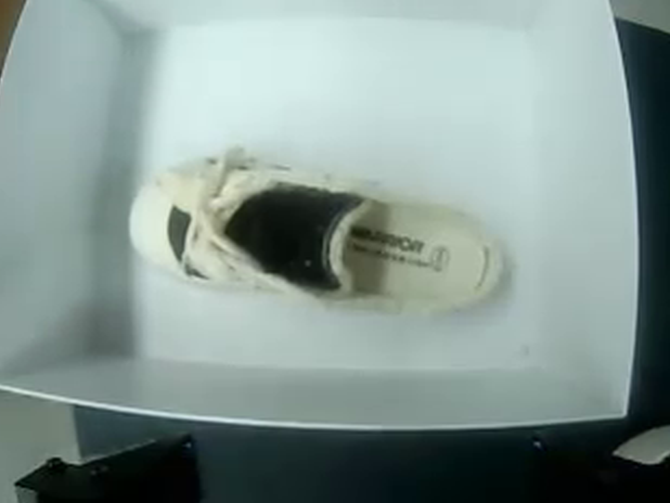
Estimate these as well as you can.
The estimated depth of the surface at (408, 369) from the camera is 13 inches.
Going straight from the surface at (55, 285) to the box at (68, 139) covers 4 inches.
As far as I can tell, the box at (68, 139) is 12 inches from the camera.
distance from the surface at (408, 369) to the surface at (627, 256) is roughly 7 inches
